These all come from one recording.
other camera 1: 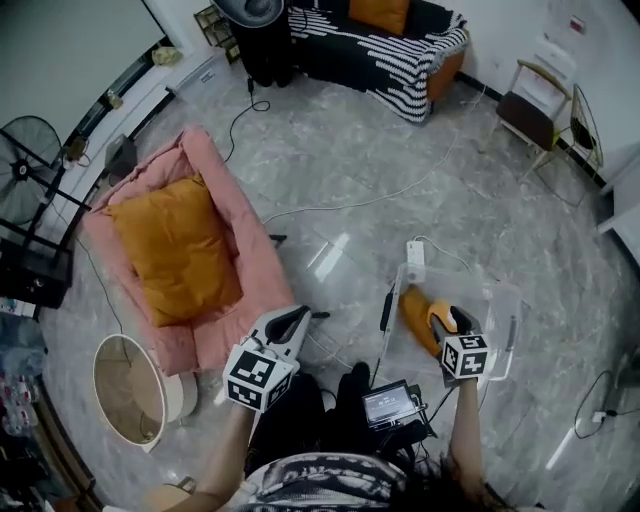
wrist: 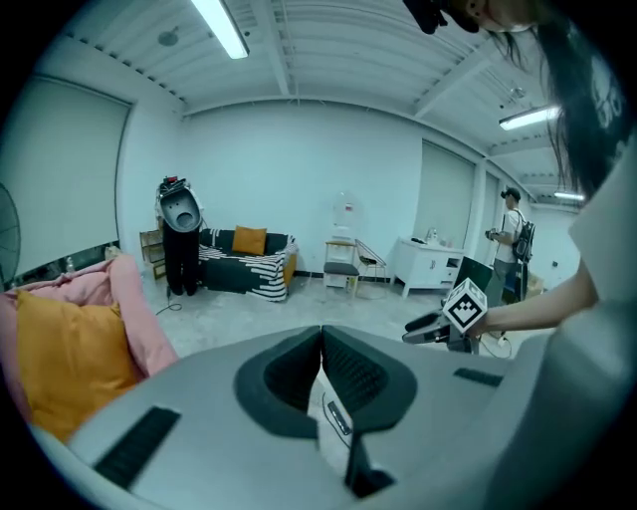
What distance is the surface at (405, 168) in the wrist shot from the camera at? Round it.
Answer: 6 ft
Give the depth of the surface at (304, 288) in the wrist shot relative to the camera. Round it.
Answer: 6 ft
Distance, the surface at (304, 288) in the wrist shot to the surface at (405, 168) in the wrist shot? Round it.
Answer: 7 ft
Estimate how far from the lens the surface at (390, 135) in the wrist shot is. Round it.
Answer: 6 ft
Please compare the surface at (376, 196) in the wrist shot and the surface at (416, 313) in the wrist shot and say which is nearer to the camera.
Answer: The surface at (416, 313) in the wrist shot
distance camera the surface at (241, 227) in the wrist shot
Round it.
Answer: 7 ft
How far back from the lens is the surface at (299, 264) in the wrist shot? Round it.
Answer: 7 ft
